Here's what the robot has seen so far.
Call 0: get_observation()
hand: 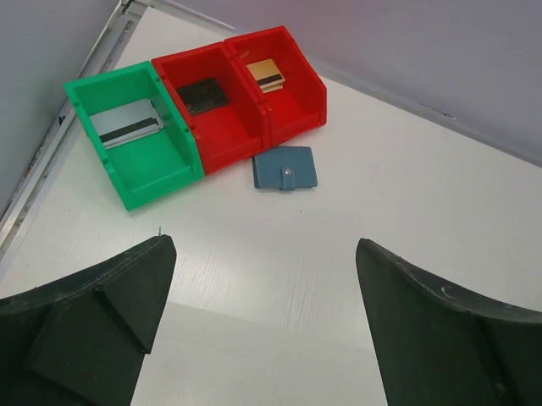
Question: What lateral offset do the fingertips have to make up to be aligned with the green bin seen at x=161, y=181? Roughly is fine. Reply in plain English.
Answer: 16 cm to the left, roughly.

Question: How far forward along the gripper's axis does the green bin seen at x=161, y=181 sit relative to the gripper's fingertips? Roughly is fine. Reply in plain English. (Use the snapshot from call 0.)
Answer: Around 24 cm forward.

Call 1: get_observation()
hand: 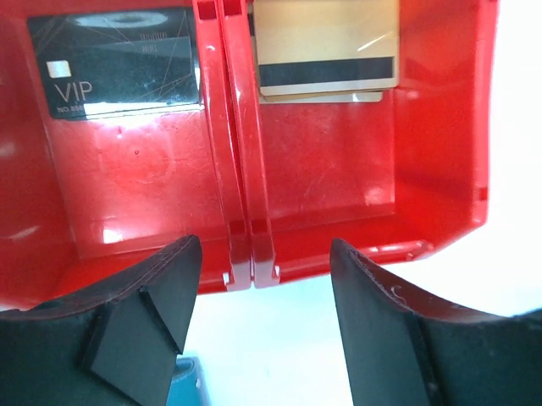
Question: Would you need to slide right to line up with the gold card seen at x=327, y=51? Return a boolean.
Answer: true

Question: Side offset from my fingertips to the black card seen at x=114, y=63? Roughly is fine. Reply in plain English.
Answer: Close to 9 cm to the left.

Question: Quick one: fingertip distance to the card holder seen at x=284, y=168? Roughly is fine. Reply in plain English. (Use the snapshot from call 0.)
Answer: Looks like 41 cm.

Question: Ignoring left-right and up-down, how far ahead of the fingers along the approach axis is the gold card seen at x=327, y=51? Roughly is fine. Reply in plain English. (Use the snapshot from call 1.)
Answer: 13 cm along the approach axis.

